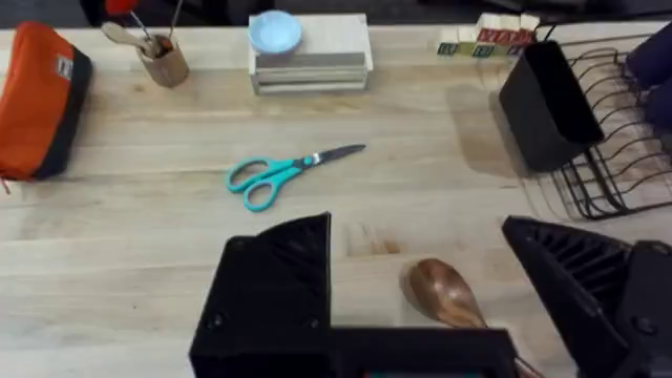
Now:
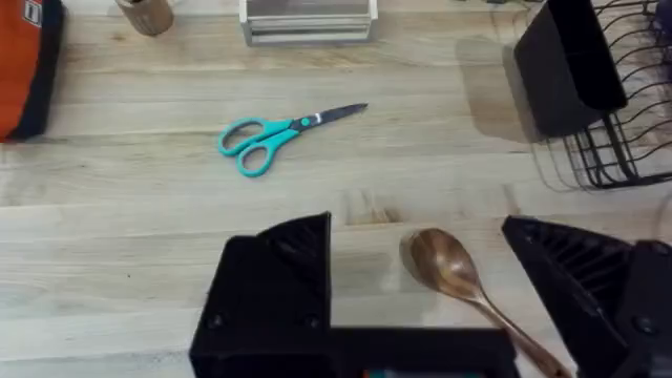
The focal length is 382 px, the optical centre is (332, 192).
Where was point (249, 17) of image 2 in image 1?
[257, 69]
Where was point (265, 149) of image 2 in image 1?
[269, 185]
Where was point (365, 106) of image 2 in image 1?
[364, 147]
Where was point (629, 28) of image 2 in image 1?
[602, 77]
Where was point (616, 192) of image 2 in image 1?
[607, 225]
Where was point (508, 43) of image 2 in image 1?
[493, 90]
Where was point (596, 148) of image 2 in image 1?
[583, 183]
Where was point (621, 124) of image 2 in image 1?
[604, 160]
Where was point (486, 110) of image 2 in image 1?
[476, 149]
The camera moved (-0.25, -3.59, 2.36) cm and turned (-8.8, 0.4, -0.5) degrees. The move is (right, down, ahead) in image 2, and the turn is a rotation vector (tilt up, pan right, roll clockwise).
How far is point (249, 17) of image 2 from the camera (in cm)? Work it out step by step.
Match in image 1: (257, 69)
Lens distortion: small
Corrected for the turn = (257, 69) rotated by (8.8, -0.4, 0.5) degrees = (251, -1)
Parallax in y = -1 − 17 = -18 px
Pixels from centre = -1 − 192 = -193 px
Depth = (focal length × move down − pixels from centre × move ahead) / parallax = (382 × (-3.59) − (-193) × 2.36) / (-18) = (-1371.38 − (-455.48)) / (-18) = -915.9 / (-18) = 50.9 cm
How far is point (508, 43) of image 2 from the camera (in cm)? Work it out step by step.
Match in image 1: (493, 90)
Lens distortion: small
Corrected for the turn = (493, 90) rotated by (8.8, -0.4, 0.5) degrees = (500, 26)
Parallax in y = 26 − 43 = -17 px
Pixels from centre = 26 − 192 = -166 px
Depth = (focal length × move down − pixels from centre × move ahead) / parallax = (382 × (-3.59) − (-166) × 2.36) / (-17) = (-1371.38 − (-391.76)) / (-17) = -979.62 / (-17) = 57.6 cm
